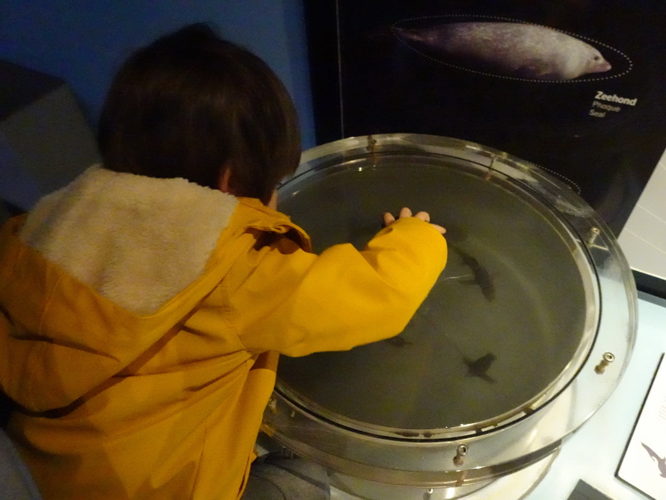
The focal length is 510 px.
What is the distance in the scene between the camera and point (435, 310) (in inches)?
29.2

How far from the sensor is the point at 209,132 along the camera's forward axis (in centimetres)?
49

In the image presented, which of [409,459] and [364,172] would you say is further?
[364,172]

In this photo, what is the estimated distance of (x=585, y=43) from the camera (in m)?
0.69

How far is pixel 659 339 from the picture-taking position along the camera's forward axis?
2.82 ft

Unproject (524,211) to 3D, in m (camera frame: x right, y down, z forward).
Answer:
(0.31, -0.06, 0.82)

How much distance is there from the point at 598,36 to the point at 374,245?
42cm

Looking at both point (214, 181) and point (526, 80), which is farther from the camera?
point (526, 80)

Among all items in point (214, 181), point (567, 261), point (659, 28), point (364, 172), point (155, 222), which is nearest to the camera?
point (155, 222)

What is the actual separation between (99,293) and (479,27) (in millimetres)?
637

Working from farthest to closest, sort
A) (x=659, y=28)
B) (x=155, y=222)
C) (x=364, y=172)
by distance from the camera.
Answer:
(x=364, y=172)
(x=659, y=28)
(x=155, y=222)

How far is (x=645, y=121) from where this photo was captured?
2.37 feet

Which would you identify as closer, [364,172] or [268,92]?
[268,92]

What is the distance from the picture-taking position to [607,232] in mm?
741

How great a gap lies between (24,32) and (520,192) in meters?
0.73

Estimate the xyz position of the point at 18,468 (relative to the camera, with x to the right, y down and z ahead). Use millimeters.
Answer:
(-265, 184, 431)

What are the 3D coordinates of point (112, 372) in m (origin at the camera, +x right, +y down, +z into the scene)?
(-0.19, 0.10, 0.43)

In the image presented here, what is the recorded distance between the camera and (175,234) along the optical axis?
44 cm

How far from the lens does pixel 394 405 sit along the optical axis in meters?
0.64

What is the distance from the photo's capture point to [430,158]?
90cm

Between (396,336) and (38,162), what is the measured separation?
52cm

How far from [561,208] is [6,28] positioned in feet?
2.55

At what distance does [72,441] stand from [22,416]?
0.26 feet
